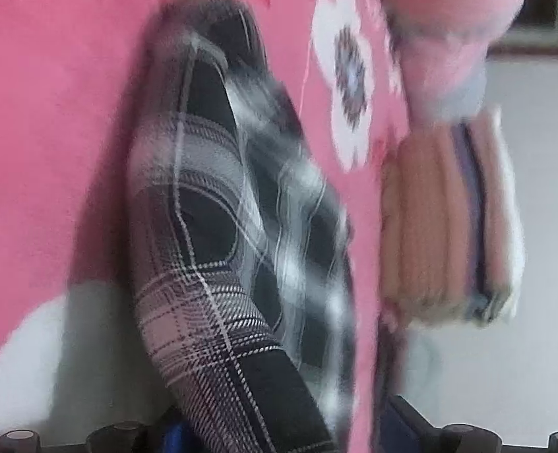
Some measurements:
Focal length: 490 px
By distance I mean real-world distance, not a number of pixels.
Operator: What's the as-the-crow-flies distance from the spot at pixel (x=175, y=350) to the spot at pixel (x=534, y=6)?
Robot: About 345.7 centimeters.
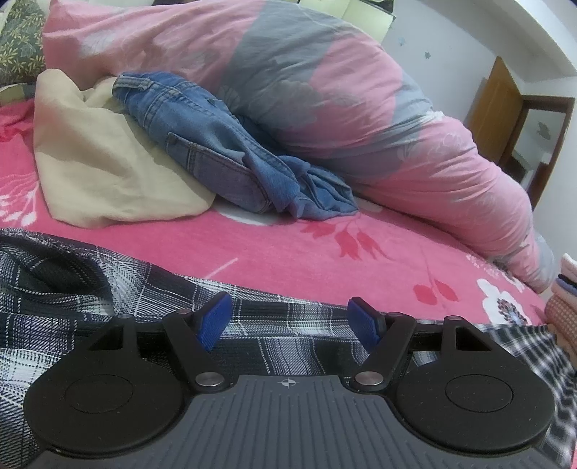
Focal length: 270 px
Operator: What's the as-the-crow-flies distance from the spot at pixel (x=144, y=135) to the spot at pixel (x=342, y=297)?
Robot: About 24.0 centimeters.
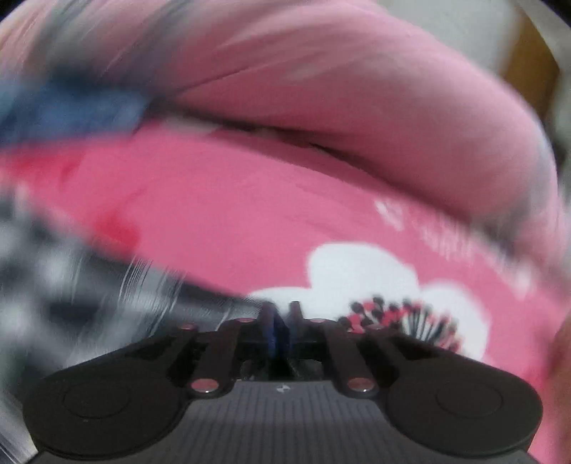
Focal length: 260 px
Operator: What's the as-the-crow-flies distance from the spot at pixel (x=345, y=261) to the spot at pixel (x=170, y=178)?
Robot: About 19.1 centimeters.
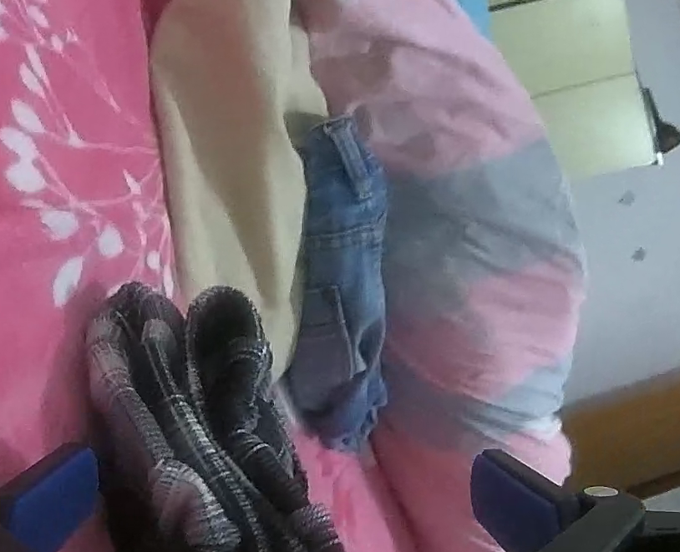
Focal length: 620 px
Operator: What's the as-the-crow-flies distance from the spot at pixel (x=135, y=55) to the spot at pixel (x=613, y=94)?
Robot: About 215.4 centimeters.
